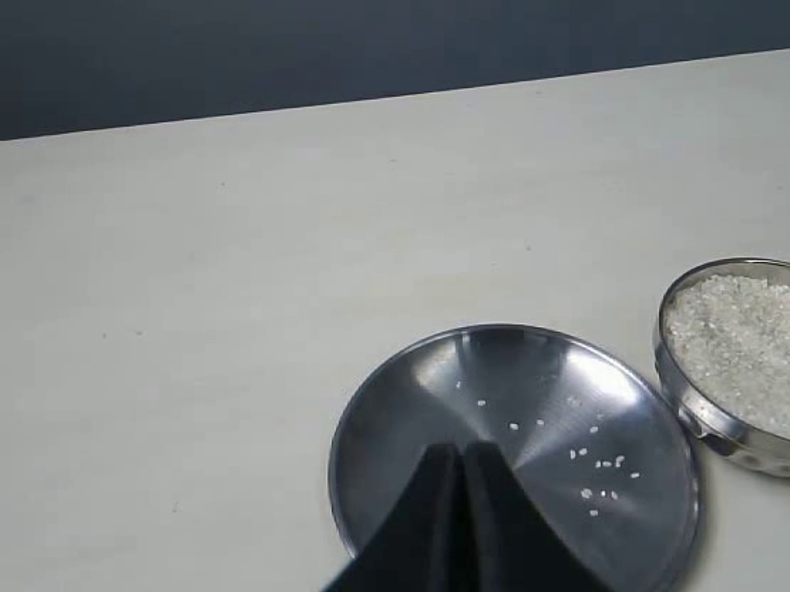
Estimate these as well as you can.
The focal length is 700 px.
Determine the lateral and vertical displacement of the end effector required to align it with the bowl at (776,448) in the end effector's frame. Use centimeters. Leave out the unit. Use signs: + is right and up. (16.2, -11.9)
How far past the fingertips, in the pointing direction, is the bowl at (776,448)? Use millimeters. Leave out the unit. 209
